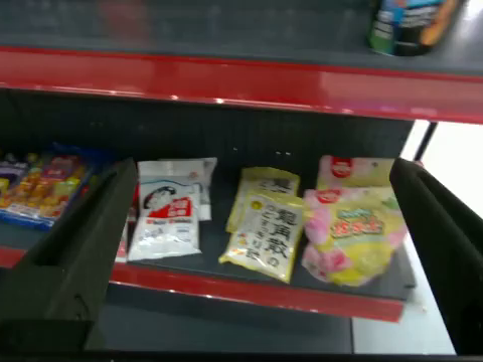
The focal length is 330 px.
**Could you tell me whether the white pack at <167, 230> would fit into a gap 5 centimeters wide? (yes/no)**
no

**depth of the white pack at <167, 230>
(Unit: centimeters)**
About 65.0 centimeters.

